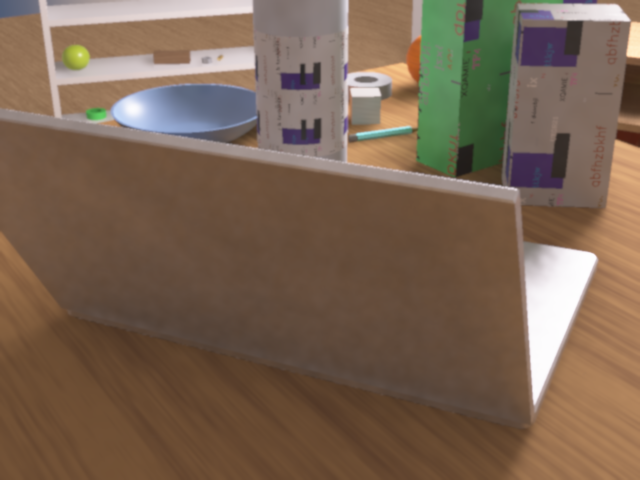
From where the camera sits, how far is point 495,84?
3.076 ft

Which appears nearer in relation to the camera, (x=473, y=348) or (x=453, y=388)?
(x=473, y=348)

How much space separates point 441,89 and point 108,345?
435mm

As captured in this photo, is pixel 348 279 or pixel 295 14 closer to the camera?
pixel 348 279

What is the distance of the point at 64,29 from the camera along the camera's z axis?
4.957 meters

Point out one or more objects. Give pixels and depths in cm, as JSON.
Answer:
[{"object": "laptop", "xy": [295, 262], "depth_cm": 52.0}, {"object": "box", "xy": [564, 102], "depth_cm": 84.2}]

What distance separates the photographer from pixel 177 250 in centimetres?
56.1

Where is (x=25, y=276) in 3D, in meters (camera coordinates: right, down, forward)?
(-0.239, 0.030, 0.770)

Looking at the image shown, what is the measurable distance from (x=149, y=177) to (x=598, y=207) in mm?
515

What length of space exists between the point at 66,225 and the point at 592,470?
0.349 m

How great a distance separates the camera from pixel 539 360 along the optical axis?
24.87 inches

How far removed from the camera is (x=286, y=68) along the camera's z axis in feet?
2.815

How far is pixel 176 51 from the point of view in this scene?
2.586m

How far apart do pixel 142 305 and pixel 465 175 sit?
424 mm

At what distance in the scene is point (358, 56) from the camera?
4.432 metres

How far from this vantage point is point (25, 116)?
20.01 inches

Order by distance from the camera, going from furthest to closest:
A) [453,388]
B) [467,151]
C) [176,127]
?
[176,127]
[467,151]
[453,388]

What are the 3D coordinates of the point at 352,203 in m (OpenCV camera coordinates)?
(0.016, -0.017, 0.453)
